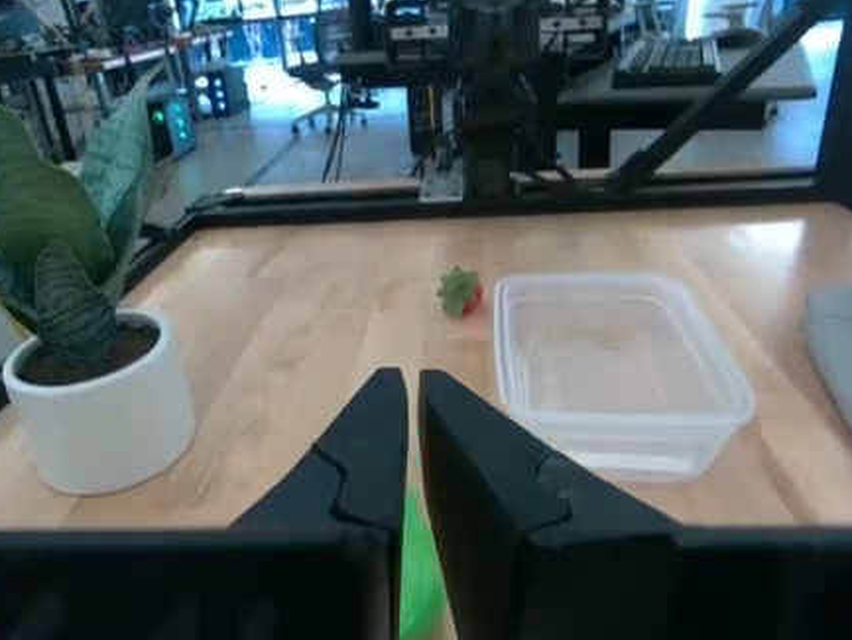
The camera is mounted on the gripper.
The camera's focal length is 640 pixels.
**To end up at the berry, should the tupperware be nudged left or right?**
left

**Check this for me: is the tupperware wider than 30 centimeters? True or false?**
false

